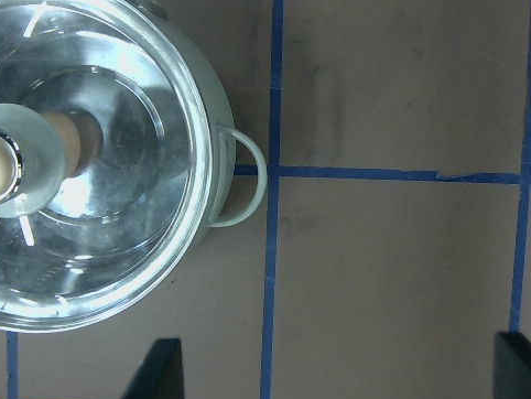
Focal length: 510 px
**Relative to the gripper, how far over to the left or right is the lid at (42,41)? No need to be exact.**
Best guess: 21 centimetres to the left.

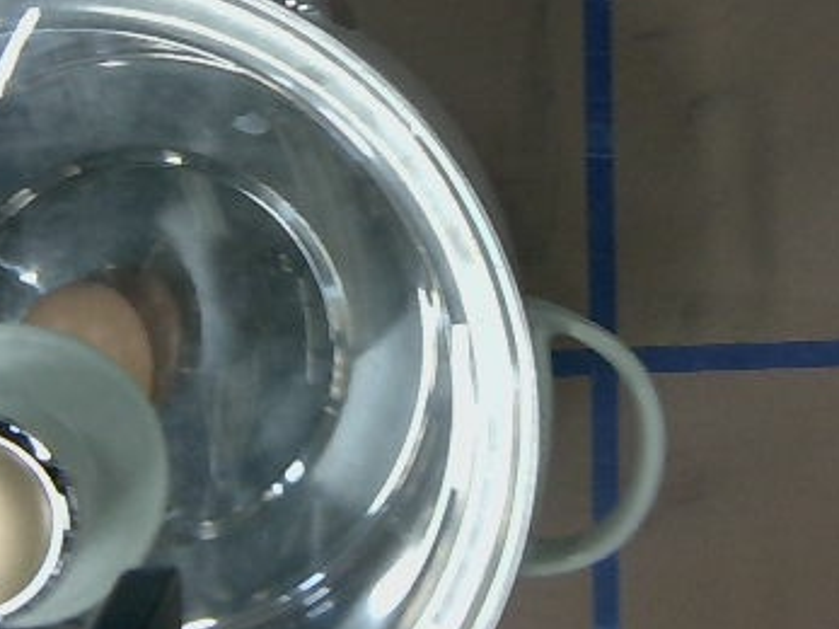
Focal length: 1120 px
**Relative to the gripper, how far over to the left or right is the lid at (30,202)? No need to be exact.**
Best guess: 13 centimetres to the left.

